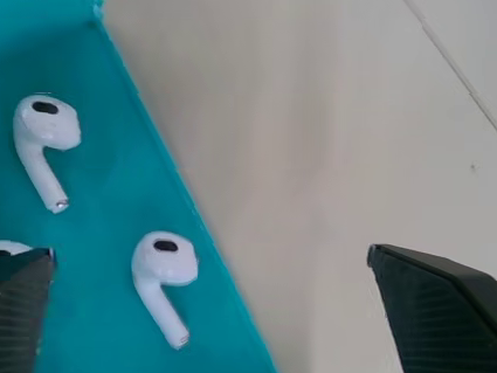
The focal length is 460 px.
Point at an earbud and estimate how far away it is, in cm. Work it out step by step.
Pixel: (46, 122)
Edges: (47, 96), (47, 207)
Span in the image = 207 - 96 = 111 px
True span ≈ 4.0 cm
Distance = focal length × true span / span in the image = 460 × 4.0 / 111 = 16.6 cm
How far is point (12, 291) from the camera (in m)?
0.076
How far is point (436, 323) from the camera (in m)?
0.076
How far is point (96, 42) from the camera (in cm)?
18.2
